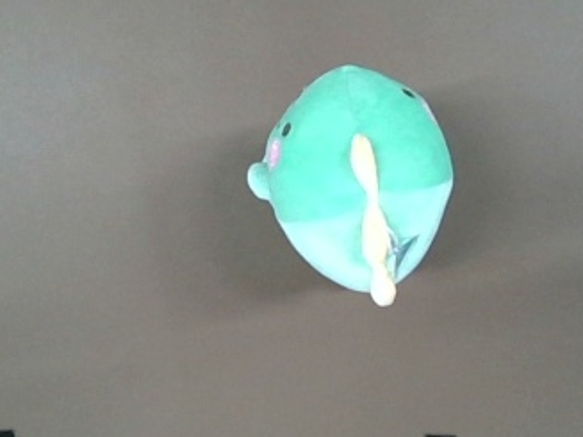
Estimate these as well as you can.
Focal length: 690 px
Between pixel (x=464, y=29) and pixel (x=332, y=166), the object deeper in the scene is pixel (x=464, y=29).
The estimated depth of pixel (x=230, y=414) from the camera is 22.3 in.
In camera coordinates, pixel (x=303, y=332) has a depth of 21.8 in.
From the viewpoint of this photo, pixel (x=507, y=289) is 21.4 in away.
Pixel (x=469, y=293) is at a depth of 21.4 in.
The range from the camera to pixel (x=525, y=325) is 21.5 in.
